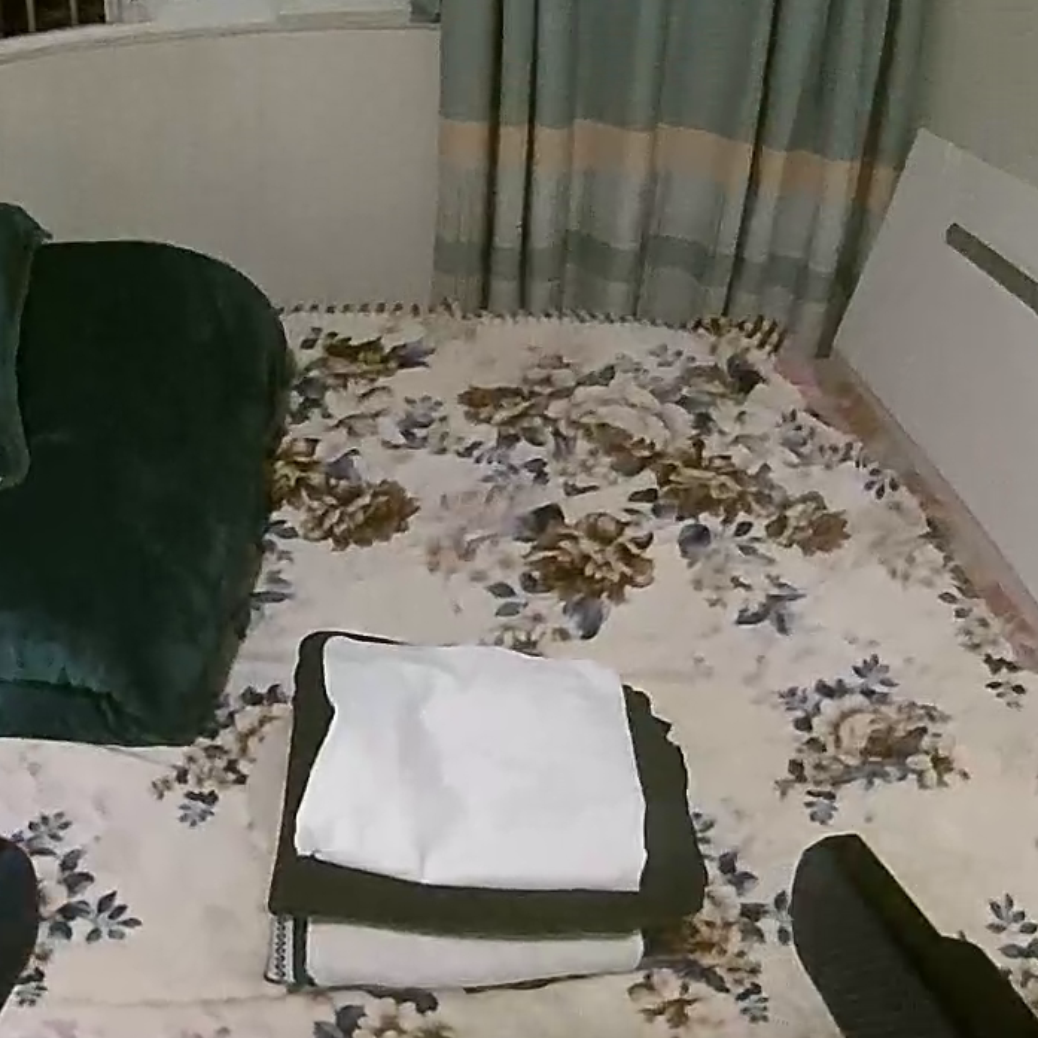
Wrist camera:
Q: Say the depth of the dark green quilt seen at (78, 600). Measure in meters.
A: 0.82
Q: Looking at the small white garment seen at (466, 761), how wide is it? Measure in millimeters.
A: 246
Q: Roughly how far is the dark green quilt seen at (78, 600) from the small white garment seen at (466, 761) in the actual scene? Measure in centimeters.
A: 41
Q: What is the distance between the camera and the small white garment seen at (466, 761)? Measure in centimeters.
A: 67
